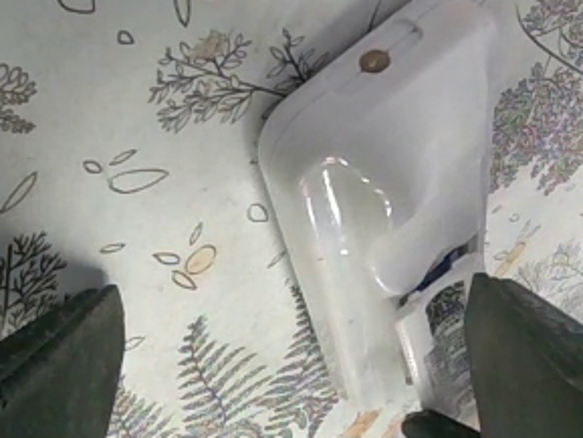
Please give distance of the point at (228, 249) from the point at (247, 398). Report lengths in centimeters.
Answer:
I get 6.7 centimeters.
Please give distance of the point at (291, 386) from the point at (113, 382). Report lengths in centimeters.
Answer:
I get 9.2 centimeters.
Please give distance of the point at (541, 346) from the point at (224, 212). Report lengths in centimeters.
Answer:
I get 6.9 centimeters.
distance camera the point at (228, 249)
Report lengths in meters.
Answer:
It's about 0.169 meters away.
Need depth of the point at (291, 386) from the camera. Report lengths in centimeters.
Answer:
The point at (291, 386) sits about 23.9 centimeters away.
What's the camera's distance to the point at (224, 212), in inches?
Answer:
6.3 inches or so.
